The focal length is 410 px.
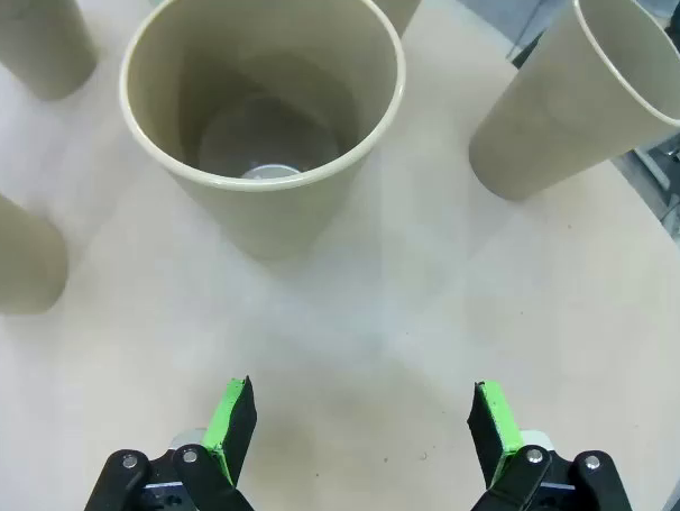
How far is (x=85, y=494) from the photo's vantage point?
0.21m

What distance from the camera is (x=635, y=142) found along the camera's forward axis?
0.517ft

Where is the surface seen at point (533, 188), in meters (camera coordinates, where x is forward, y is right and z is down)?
(0.257, 0.134, -0.048)

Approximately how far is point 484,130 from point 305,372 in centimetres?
20.1

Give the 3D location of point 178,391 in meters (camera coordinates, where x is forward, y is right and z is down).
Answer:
(0.232, -0.102, 0.085)

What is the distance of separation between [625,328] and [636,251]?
73 millimetres

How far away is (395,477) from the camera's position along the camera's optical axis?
0.24 metres

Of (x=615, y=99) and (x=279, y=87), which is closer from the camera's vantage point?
(x=615, y=99)

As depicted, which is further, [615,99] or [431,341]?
[431,341]

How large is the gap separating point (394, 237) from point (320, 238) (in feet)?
0.16

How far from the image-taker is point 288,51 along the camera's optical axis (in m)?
0.15

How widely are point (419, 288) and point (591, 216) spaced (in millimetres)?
173

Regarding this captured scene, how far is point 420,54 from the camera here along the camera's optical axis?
0.982ft

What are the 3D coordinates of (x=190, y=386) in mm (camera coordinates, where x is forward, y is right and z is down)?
(234, -95, 82)

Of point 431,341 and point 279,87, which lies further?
point 431,341

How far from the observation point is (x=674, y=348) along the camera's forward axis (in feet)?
0.95

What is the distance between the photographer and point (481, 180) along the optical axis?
0.28m

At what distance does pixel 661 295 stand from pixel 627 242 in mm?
68

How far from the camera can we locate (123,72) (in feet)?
0.33

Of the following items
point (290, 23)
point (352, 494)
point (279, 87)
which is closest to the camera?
point (290, 23)

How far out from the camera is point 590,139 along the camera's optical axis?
174mm

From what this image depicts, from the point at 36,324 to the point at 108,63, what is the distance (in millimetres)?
210

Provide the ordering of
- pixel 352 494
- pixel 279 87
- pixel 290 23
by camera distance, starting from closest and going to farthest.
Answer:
pixel 290 23
pixel 279 87
pixel 352 494
